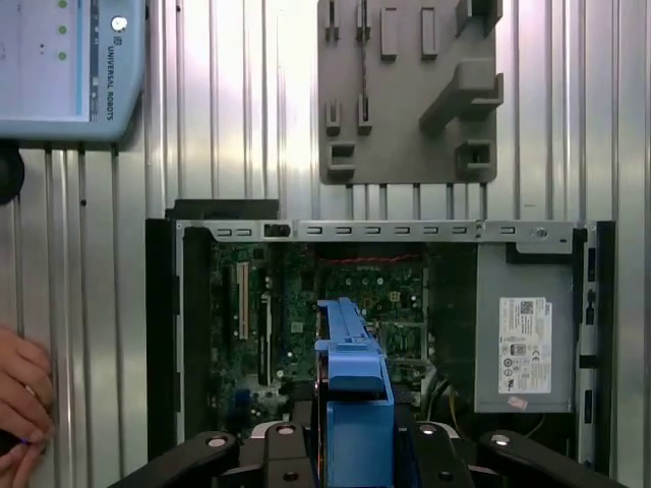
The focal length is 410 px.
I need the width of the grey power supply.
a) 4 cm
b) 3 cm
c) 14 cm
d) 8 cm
d
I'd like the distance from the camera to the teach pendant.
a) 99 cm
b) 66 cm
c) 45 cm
c
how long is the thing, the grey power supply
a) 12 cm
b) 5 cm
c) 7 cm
a
